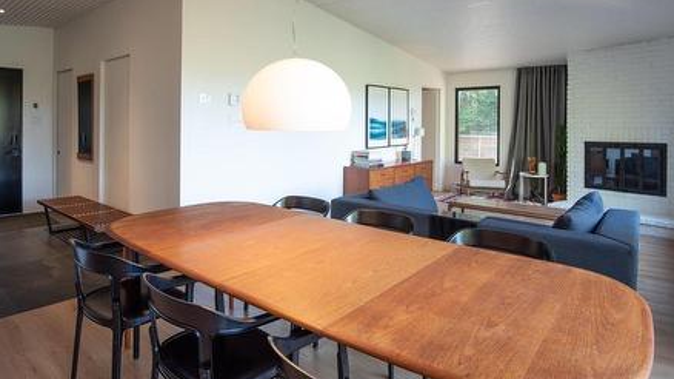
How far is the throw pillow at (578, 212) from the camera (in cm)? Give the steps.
Edge pixels: (555, 228), (597, 191)
Actual size ≈ 37.8 cm
Apparent size = √((597 − 555)² + (228 − 191)²) = 56 px
Focal length ≈ 440 px
Depth = focal length × actual size / apparent size = 440 × 37.8 / 56 = 297.0 cm
